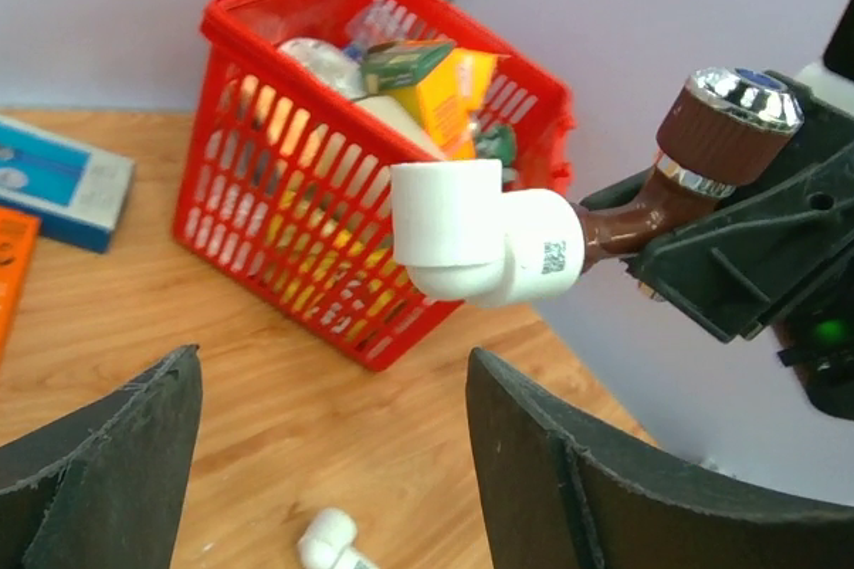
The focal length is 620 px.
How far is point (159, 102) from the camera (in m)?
0.77
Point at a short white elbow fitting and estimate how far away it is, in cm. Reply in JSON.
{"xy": [488, 243], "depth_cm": 17.8}
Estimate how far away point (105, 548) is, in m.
0.09
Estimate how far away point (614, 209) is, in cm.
22.9
